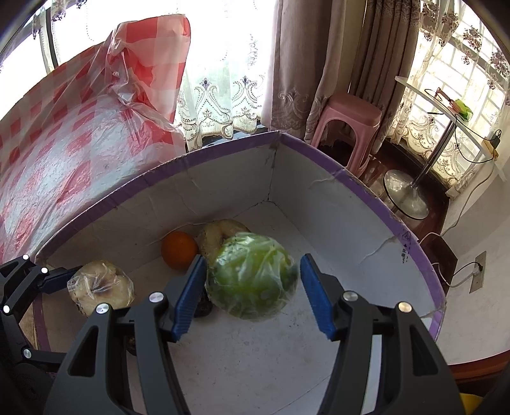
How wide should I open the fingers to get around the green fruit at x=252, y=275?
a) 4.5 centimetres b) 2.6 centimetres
a)
